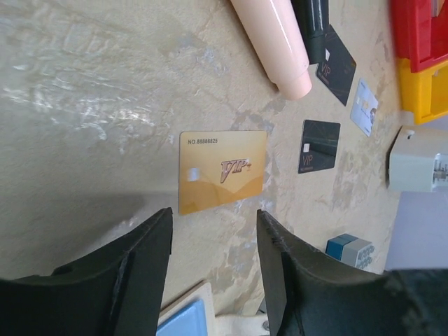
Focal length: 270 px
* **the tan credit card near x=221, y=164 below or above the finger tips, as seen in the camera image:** above
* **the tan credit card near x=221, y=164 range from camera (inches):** 7.6
